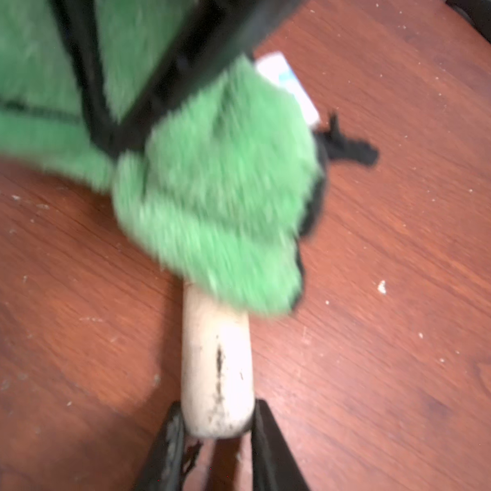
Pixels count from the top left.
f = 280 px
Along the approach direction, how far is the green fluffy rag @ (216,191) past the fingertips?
1.2cm.
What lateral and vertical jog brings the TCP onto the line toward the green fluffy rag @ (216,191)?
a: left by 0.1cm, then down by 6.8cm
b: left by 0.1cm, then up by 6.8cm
b
